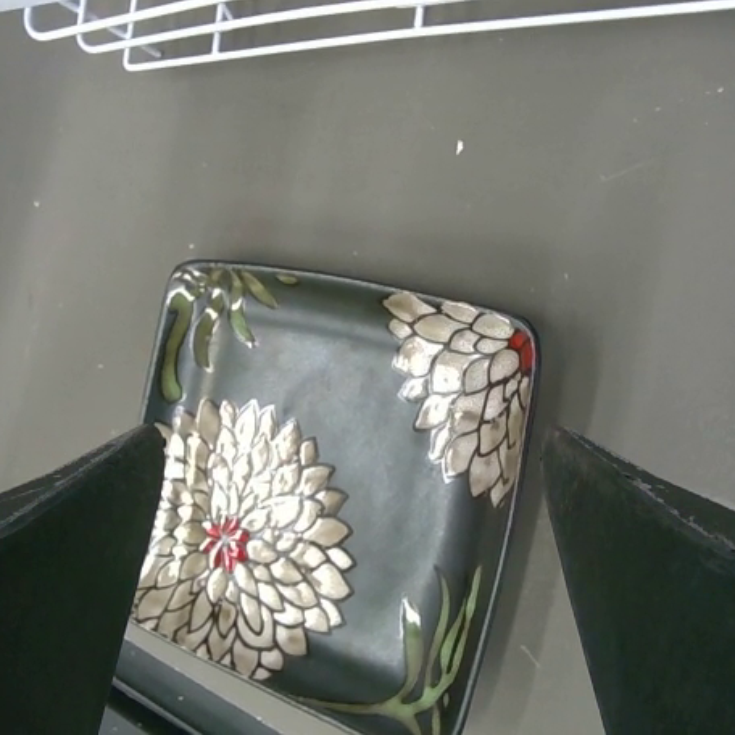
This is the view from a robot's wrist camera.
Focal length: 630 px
If a crop mistakenly cut the part of the rack @ 161,13 out of the photo, which half was kept, right or left? Answer: Right
One statement says the rack @ 161,13 is right of the image centre; another says it is left. Which should be accepted, the first or the second? Answer: The second
